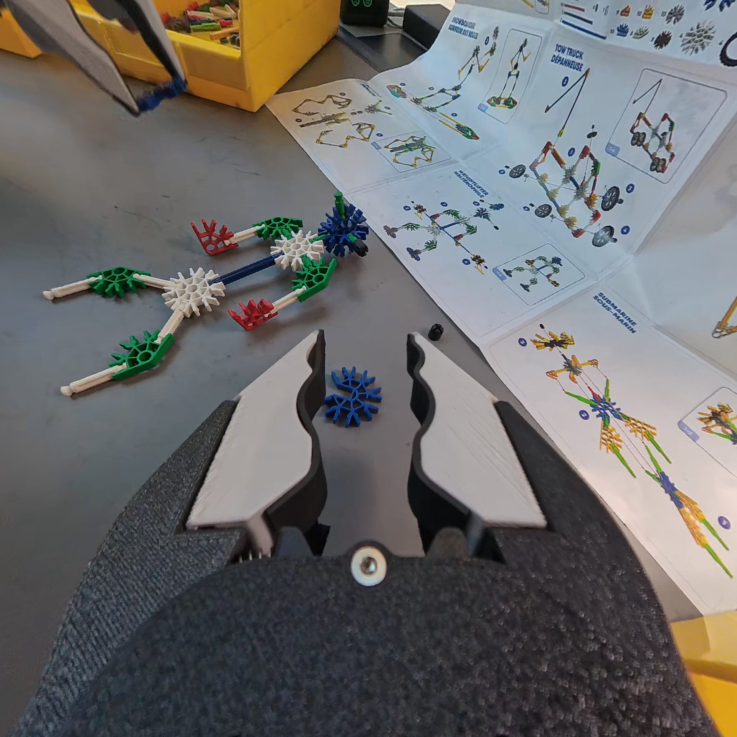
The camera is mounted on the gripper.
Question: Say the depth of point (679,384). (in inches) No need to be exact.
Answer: Maybe 9 in.

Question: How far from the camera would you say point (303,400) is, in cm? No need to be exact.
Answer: Its depth is about 10 cm.

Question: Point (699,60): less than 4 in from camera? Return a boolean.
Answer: False

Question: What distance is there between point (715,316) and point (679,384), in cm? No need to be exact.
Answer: I get 5 cm.

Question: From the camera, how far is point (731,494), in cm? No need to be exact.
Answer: About 19 cm.

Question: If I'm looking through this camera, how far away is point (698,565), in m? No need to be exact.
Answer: 0.17 m.

